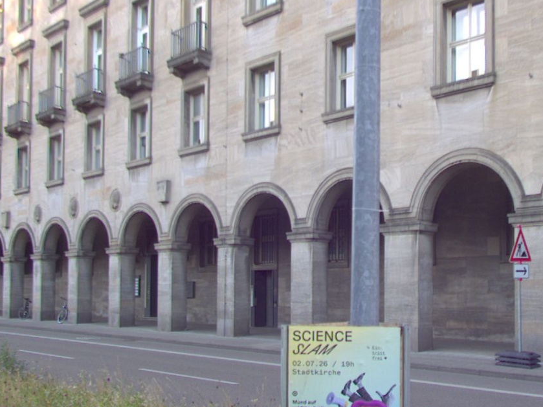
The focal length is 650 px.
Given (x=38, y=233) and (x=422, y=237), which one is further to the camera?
(x=38, y=233)

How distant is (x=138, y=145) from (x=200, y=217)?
408 centimetres

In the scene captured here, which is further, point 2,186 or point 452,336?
point 2,186

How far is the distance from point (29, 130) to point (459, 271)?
23.9 metres

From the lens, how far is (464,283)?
19197 millimetres

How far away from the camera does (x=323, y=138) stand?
762 inches

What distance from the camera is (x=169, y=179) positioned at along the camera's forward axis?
2497 cm

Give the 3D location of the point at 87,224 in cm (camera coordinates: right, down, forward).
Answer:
(-812, 97, 2957)

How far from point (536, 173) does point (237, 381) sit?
812 cm

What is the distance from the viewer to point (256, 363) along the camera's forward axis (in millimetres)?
15135

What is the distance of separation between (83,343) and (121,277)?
18.2 ft

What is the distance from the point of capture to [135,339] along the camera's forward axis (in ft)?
74.0

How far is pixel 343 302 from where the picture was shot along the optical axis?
22.6m

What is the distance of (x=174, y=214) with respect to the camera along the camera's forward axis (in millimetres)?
24494

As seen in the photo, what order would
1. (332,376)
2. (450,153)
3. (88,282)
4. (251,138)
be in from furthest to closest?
(88,282), (251,138), (450,153), (332,376)

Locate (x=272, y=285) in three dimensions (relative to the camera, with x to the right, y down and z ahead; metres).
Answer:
(0.03, 3.28, 26.32)

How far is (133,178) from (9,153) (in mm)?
12436

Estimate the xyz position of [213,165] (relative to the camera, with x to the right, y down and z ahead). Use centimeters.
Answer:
(-198, -124, 2312)

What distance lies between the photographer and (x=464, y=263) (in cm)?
1931

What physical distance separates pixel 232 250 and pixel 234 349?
13.7 ft

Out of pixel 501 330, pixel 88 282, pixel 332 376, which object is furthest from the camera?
pixel 88 282

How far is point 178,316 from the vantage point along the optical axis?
2441 centimetres

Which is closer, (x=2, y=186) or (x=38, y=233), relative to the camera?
(x=38, y=233)
